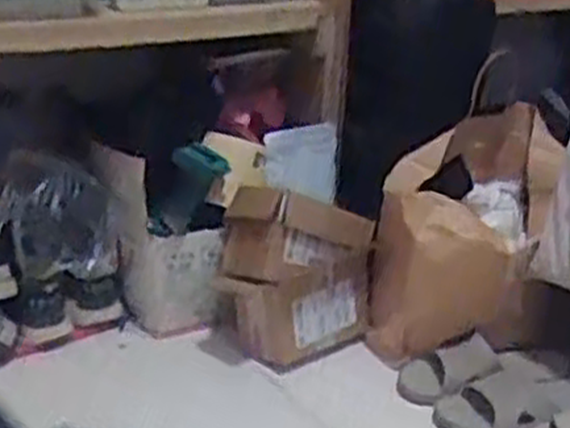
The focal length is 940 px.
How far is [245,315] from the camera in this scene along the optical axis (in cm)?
142.6

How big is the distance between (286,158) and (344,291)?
22.1 centimetres

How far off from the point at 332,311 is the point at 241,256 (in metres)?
0.167

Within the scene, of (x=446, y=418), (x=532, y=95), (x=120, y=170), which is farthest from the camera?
(x=532, y=95)

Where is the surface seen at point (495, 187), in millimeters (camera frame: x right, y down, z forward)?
(346, -43, 1529)

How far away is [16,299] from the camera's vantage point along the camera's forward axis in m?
1.432

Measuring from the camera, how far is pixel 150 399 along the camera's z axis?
144.2 centimetres

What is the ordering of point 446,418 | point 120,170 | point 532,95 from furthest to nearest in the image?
point 532,95
point 120,170
point 446,418

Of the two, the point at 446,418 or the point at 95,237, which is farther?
the point at 95,237

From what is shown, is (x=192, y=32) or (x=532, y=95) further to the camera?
(x=532, y=95)

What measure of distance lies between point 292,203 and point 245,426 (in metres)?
0.340

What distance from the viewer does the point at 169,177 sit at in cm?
148.1

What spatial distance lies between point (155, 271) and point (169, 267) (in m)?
0.029

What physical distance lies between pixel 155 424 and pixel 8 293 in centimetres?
29.9

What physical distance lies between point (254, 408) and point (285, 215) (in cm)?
29.7

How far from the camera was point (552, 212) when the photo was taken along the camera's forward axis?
1367mm

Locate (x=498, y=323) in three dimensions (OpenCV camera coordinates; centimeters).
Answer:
(32.4, 16.6, 140.6)

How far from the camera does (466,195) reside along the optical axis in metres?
1.517

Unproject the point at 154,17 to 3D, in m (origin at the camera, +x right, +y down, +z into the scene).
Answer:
(-0.186, -0.279, 1.358)

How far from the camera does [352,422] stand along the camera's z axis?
51.96 inches

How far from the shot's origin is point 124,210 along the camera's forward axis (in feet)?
4.888

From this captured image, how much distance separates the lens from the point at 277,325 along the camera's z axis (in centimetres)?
142.2

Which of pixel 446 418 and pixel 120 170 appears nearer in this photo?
pixel 446 418
